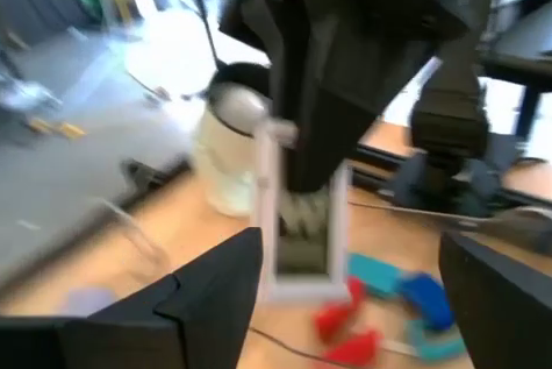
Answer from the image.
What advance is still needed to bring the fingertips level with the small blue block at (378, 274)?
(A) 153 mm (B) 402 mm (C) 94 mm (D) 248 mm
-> D
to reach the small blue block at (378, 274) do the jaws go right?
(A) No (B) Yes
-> B
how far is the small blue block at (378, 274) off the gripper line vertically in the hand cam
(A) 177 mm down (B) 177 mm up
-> A
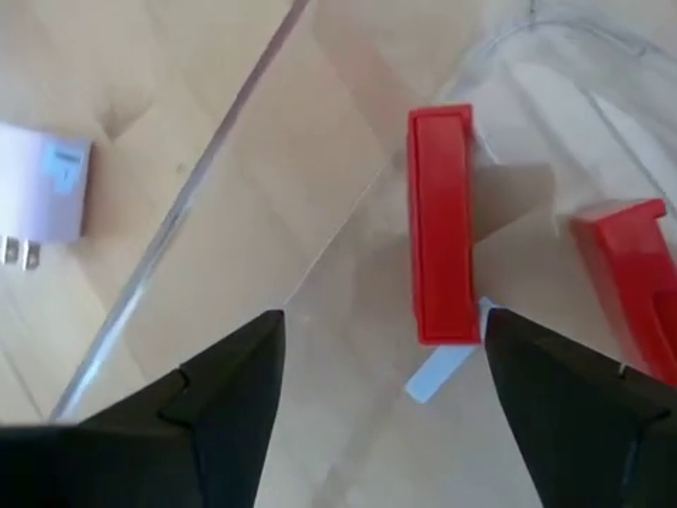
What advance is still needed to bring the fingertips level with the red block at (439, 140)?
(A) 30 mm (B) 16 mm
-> A
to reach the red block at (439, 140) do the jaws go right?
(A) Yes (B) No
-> A
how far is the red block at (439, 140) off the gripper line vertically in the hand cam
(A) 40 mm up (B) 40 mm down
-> A
